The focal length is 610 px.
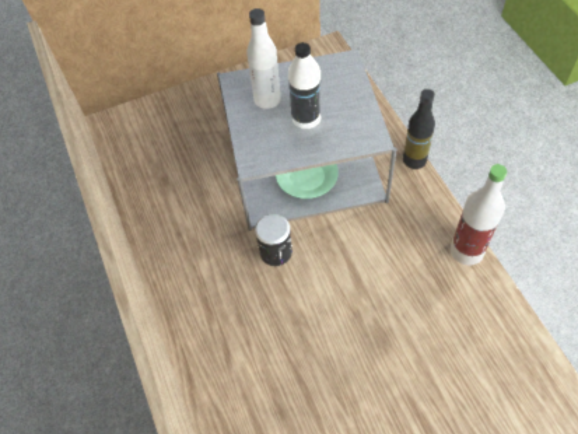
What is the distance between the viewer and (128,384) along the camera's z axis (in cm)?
189.6

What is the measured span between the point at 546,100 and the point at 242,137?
1.589m

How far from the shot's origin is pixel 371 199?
4.738ft

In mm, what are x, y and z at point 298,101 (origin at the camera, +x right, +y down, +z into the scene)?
(20, -235, 1260)

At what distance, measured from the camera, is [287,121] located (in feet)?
4.397

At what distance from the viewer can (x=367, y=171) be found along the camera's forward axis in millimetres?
1488

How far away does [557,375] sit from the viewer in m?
1.207

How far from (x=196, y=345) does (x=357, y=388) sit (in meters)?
0.347

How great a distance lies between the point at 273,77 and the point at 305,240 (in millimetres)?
369

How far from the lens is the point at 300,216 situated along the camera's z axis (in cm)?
143.0

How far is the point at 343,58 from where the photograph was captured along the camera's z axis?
1.432 m

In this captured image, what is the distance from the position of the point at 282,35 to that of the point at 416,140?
2.303 feet

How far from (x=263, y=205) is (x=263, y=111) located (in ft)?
0.737

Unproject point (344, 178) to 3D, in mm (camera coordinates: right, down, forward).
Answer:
(135, -93, 1481)

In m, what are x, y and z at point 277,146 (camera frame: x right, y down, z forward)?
(-0.023, -0.149, 1.305)

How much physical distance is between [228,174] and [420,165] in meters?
0.470

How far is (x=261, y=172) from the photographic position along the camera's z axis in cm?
127.0

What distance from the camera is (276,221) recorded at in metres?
1.310
